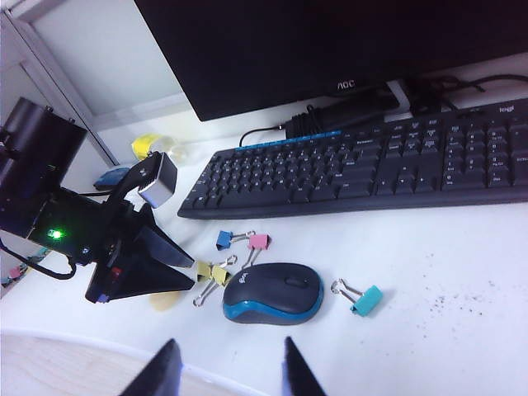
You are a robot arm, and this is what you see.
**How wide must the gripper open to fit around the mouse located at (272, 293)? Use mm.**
approximately 53 mm

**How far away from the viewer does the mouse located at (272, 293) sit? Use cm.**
approximately 32.8 cm

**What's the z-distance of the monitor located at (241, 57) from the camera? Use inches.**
approximately 20.3 in

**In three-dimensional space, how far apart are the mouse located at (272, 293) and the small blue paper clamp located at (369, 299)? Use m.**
approximately 0.081 m

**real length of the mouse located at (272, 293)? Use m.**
approximately 0.093 m

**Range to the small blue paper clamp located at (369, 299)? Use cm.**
approximately 30.6 cm

